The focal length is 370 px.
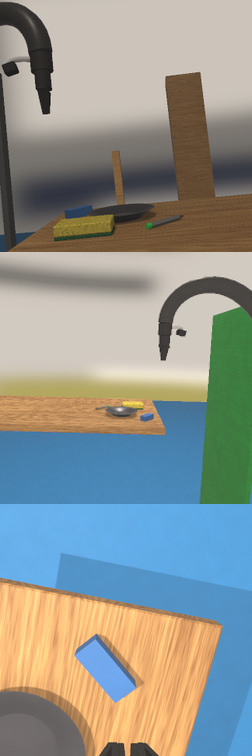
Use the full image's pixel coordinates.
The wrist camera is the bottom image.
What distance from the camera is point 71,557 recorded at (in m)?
1.249

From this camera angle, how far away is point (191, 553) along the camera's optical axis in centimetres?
126.2

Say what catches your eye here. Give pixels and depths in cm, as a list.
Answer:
- plate (16, 752): 39.8 cm
- block (105, 668): 36.0 cm

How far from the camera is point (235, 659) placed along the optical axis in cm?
135.9

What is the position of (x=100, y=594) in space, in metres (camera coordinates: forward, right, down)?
(1.284, -0.089, -0.123)

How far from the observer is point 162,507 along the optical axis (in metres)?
1.223

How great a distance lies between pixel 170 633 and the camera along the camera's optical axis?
1.232 feet

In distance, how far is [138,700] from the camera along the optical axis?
39.2 centimetres

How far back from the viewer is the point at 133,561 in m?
1.261

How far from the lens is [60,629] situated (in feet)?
1.215
